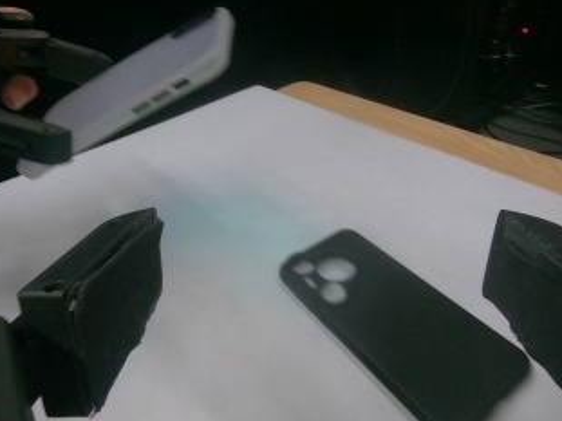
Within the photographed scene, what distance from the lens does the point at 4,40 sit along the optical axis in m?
0.237

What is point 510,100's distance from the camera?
5.909 feet

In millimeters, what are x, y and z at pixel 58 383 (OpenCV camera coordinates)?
(-37, 29, 65)

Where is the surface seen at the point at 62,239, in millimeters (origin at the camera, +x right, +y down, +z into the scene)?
(-211, 28, 379)

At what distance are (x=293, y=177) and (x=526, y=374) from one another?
10.62 inches

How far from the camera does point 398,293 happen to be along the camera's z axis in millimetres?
274

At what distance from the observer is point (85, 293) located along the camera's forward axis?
0.209 ft

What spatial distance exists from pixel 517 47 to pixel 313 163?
66.28 inches

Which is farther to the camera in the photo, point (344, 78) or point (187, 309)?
point (344, 78)

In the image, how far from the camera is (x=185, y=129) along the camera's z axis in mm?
547

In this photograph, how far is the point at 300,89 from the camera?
2.192 feet

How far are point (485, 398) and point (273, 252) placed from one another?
182 millimetres

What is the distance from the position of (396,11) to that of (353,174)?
1.148 m

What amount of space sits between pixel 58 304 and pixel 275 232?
0.295 metres

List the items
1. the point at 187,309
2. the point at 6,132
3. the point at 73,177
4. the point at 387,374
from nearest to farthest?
the point at 6,132 → the point at 387,374 → the point at 187,309 → the point at 73,177

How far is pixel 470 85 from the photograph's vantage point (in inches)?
58.80

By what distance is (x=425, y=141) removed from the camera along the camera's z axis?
492 mm

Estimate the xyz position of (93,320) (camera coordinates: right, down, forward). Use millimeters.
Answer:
(-32, 19, 66)

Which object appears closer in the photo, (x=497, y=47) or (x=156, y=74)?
(x=156, y=74)

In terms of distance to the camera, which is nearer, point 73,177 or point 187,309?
point 187,309

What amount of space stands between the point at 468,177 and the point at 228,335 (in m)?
0.278

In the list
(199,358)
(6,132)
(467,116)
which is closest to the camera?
(6,132)

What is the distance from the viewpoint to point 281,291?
0.981 feet
